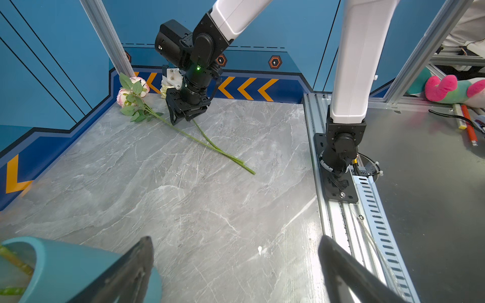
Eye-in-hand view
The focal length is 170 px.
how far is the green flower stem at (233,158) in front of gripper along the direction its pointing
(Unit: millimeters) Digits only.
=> 342
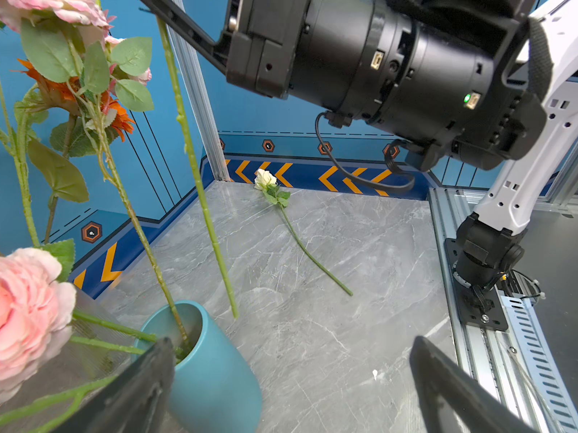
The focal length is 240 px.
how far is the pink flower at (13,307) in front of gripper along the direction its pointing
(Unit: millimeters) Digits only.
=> 40
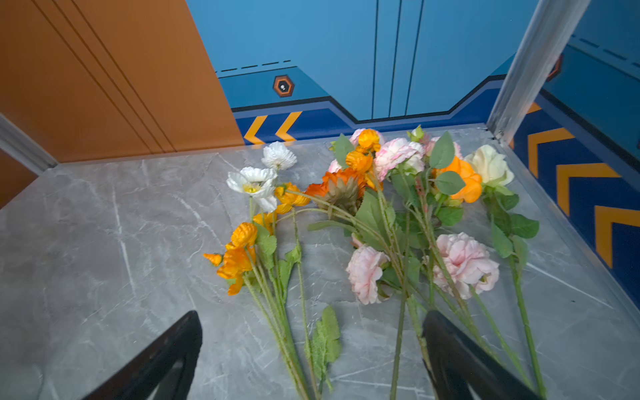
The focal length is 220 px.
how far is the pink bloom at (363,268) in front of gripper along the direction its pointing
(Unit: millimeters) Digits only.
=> 133
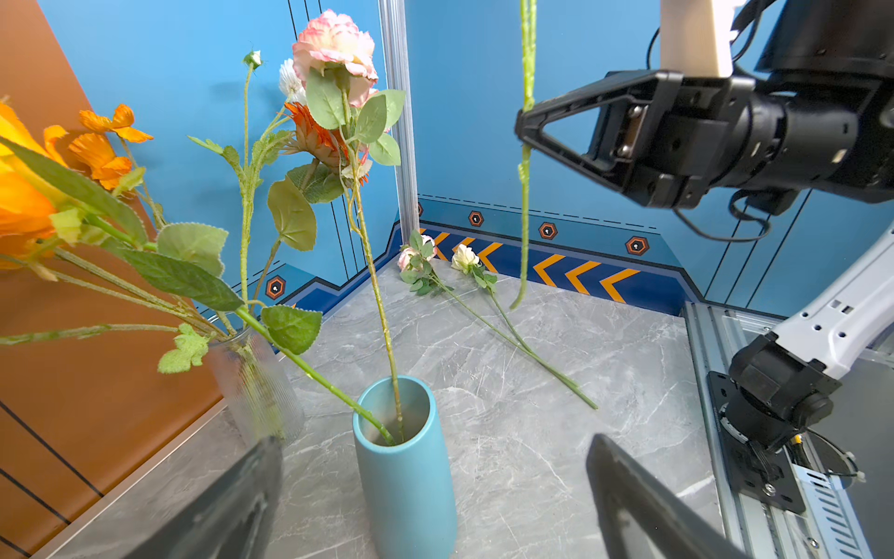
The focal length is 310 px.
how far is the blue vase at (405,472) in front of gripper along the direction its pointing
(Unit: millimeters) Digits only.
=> 97
